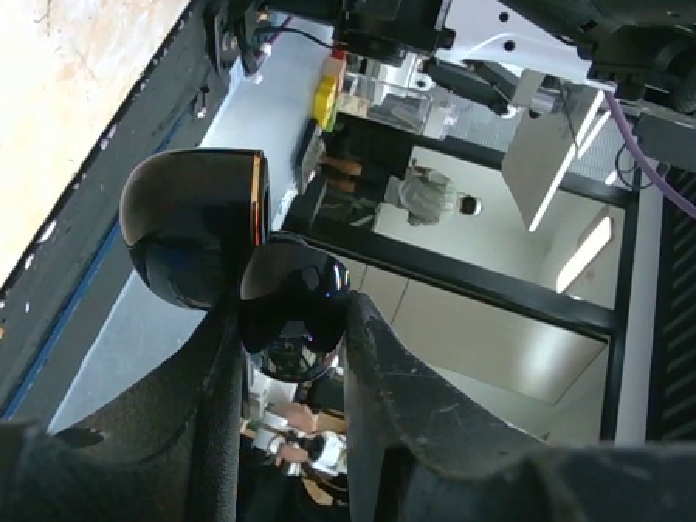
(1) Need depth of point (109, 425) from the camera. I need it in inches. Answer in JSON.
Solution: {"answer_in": 3.1}
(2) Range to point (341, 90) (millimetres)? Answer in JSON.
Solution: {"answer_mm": 1042}
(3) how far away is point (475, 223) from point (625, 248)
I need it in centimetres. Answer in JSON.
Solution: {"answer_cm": 105.4}
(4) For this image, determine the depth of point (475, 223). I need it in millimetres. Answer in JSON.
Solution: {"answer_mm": 4935}
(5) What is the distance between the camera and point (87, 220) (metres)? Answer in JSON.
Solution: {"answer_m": 0.358}
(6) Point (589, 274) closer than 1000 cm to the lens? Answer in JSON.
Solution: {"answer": true}
